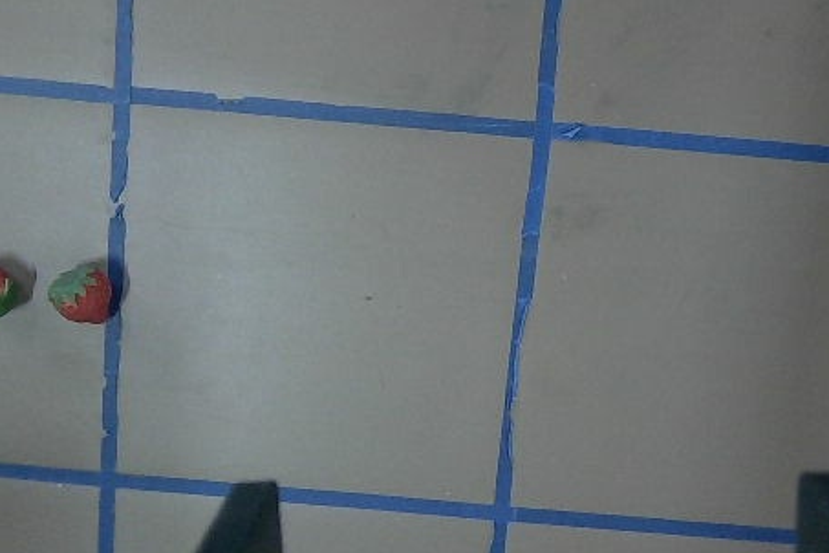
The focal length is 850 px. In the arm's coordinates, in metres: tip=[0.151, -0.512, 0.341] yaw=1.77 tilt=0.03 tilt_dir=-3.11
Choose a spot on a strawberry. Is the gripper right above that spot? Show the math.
Strawberry: pixel (83, 290)
Going straight down, the gripper lands at: (493, 246)
Gap right in the image ≈ -0.232 m
Gap up in the image ≈ -0.016 m
Image right, in the arm's axes = (cos(yaw), sin(yaw)) = (cos(1.77), sin(1.77)) = (-0.198, 0.980)
Image up, in the arm's axes = (-sin(yaw), cos(yaw)) = (-0.980, -0.198)
Move = gap right × image right + gap up × image up = -0.232 × (-0.198, 0.980) + (-0.016) × (-0.980, -0.198) = (0.062, -0.224) m
Target = tip + move = (0.151, -0.512) + (0.062, -0.224) = (0.213, -0.736) m
Length of the move = √(0.062² + (-0.224)²) = 0.232 m
Lined up (within 0.02 m)? 0.232 ≥ 0.02, so no
